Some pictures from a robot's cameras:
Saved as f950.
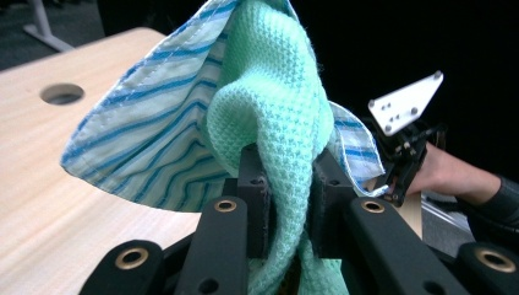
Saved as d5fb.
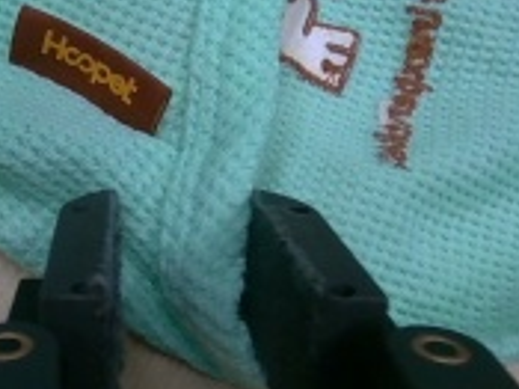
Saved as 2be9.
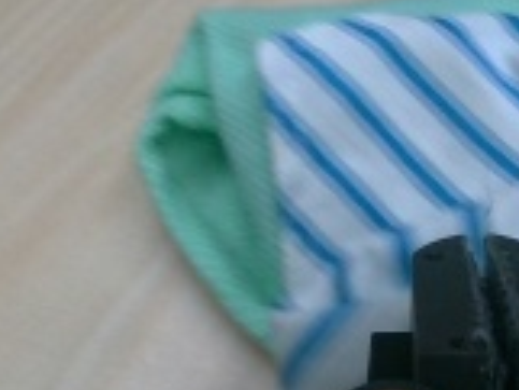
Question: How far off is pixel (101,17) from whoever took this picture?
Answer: The depth of pixel (101,17) is 220 millimeters.

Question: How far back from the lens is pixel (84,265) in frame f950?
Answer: The camera is separated from pixel (84,265) in frame f950 by 228 millimeters.

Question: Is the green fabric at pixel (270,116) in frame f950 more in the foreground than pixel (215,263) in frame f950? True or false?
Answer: False

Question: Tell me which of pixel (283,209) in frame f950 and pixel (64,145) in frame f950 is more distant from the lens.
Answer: Checking pixel (283,209) in frame f950 against pixel (64,145) in frame f950, the farther from the camera turns out to be pixel (64,145) in frame f950.

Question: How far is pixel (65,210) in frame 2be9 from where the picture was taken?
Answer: Pixel (65,210) in frame 2be9 lies at roughly 184 millimeters from the camera.

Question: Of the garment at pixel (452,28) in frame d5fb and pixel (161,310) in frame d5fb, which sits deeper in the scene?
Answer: Between the garment at pixel (452,28) in frame d5fb and pixel (161,310) in frame d5fb, the more distant from the lens is the garment at pixel (452,28) in frame d5fb.

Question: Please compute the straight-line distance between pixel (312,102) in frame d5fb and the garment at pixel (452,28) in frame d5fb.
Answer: Pixel (312,102) in frame d5fb and the garment at pixel (452,28) in frame d5fb are 38 millimeters apart.

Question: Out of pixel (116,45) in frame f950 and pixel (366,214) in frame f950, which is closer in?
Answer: Of pixel (116,45) in frame f950 and pixel (366,214) in frame f950, the camera is closer to pixel (366,214) in frame f950.

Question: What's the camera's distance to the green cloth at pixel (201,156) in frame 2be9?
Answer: The photo places the green cloth at pixel (201,156) in frame 2be9 at a depth of 181 millimeters.

